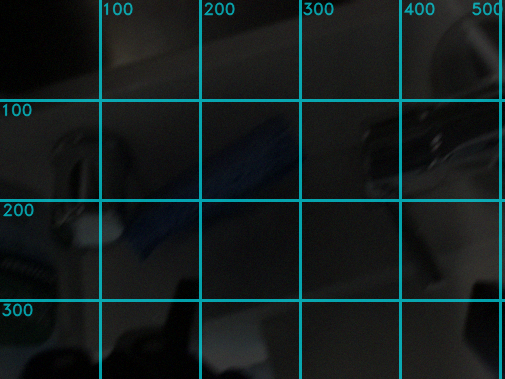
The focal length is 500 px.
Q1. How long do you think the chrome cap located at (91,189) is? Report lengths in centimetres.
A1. 7.3 cm

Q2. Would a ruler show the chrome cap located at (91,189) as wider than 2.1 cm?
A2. Yes

